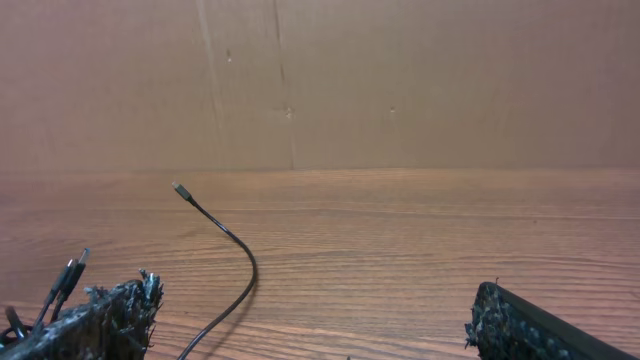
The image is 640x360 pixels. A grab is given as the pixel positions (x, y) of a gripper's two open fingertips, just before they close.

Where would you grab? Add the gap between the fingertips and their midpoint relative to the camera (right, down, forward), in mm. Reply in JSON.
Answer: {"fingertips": [[61, 311], [83, 280]], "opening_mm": 40, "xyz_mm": [-231, 110, 304]}

